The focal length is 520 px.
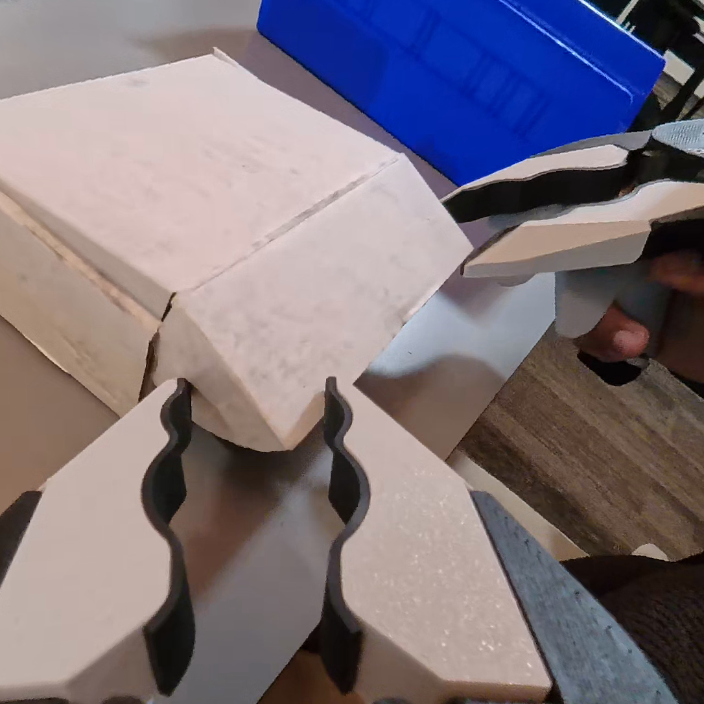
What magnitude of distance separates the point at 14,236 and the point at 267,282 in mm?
77

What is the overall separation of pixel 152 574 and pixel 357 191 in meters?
0.171

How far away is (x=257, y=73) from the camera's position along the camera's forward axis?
0.418 m

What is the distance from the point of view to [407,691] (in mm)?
62

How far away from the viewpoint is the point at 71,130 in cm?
17.4

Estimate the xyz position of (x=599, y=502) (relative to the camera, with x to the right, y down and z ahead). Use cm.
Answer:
(66.0, 42.8, 151.5)

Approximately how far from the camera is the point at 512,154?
0.421 metres

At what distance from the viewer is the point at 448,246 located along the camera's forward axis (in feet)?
0.783

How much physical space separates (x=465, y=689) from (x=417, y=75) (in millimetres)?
434

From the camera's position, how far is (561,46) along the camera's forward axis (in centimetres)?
37.6

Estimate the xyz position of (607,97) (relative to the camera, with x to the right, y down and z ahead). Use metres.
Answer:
(0.148, -0.148, 0.378)

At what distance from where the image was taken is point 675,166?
0.271 meters

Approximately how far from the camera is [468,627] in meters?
0.069

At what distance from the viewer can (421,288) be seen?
21.3 centimetres

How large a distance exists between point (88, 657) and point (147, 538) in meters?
0.021

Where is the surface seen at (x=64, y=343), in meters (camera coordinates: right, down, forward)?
(-0.098, -0.003, 0.166)
